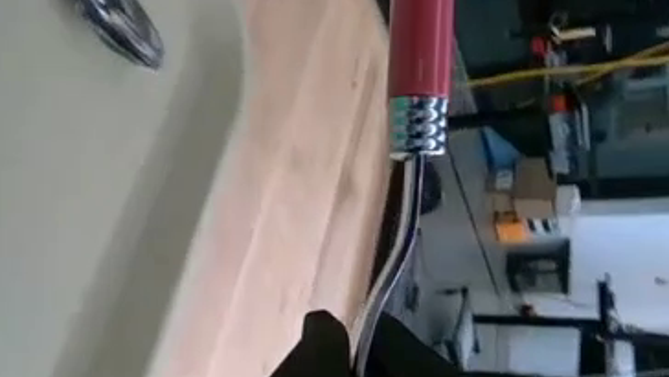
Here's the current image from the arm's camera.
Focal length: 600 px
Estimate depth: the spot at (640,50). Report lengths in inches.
100 inches
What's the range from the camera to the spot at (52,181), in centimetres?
24 centimetres
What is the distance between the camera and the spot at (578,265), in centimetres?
539 centimetres
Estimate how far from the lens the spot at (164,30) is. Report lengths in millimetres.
307 millimetres
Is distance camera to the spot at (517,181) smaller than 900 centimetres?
yes
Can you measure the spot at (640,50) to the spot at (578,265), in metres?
3.25 metres
